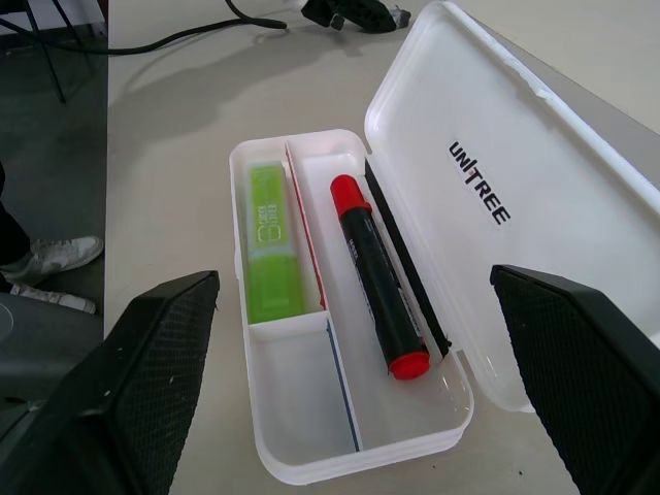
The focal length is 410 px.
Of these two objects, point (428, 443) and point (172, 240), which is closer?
point (428, 443)

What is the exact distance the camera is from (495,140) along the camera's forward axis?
173 mm

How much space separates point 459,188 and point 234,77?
25.6cm

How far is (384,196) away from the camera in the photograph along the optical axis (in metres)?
0.236

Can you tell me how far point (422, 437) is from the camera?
0.503ft

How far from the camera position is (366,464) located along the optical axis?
15.2 centimetres

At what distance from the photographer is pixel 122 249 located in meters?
0.239

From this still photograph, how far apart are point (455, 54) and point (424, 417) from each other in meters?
0.171

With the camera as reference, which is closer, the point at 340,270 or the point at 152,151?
the point at 340,270

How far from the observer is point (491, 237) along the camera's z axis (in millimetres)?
172

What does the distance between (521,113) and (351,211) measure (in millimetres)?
96

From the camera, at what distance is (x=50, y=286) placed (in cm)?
107.5

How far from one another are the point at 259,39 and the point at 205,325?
40.0 centimetres

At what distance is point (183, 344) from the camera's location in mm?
79

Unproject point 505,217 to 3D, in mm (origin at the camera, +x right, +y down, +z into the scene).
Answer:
(74, -12, 166)

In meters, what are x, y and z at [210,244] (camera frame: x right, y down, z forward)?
(-0.066, -0.001, 0.241)

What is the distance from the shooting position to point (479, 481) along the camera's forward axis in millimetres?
159

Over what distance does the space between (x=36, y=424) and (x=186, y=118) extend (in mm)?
307

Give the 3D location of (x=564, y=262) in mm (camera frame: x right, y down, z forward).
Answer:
(83, 5, 140)

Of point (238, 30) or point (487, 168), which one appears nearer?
point (487, 168)

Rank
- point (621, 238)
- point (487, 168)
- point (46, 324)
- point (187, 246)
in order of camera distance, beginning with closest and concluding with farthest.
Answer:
point (621, 238) < point (487, 168) < point (187, 246) < point (46, 324)

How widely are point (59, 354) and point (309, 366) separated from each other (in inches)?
12.09

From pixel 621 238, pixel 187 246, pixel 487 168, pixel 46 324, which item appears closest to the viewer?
pixel 621 238
